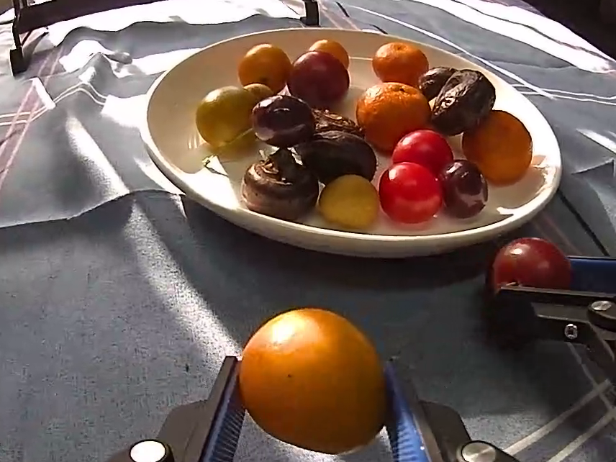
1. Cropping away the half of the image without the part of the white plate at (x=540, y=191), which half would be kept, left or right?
Right.
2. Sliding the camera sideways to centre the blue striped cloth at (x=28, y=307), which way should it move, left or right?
Left.
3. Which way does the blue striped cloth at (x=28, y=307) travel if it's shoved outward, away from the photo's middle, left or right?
Left.
